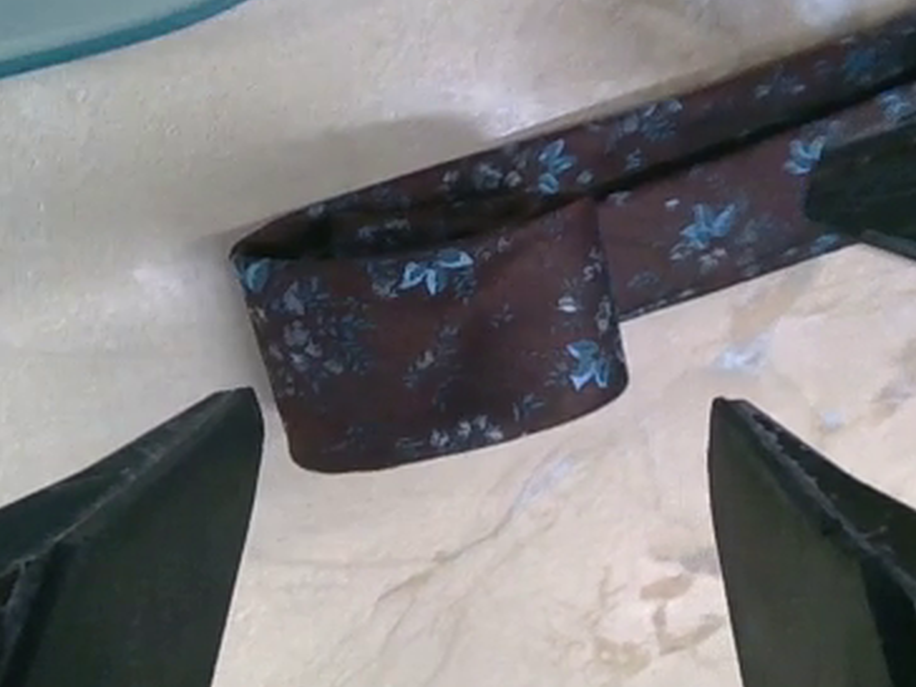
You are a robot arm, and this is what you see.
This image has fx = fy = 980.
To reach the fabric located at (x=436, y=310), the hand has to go left.
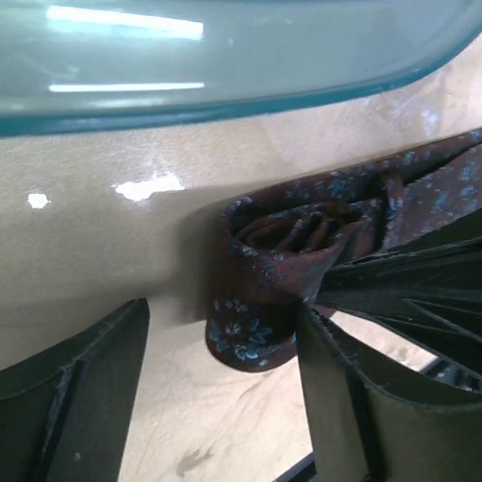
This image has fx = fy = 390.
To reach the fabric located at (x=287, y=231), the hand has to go right.
